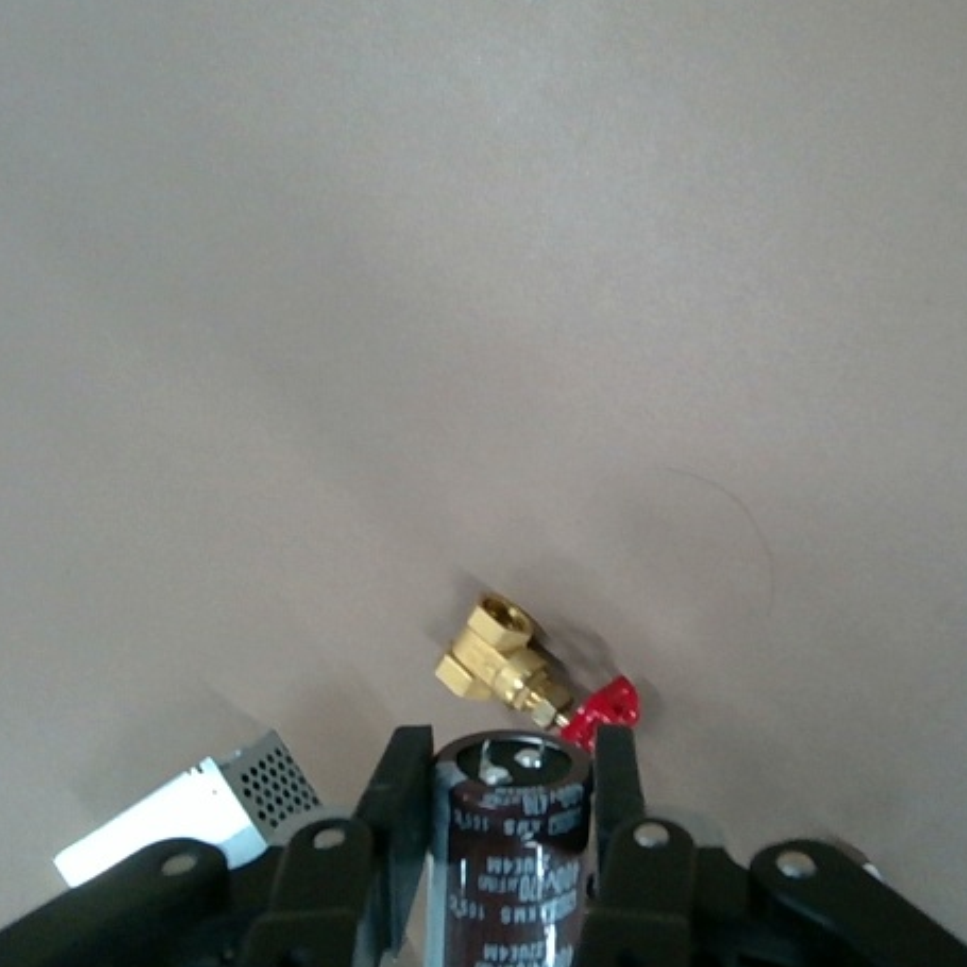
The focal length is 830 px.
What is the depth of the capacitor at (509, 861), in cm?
14.6
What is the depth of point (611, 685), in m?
0.290
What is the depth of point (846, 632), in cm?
29.8
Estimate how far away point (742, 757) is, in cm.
31.2
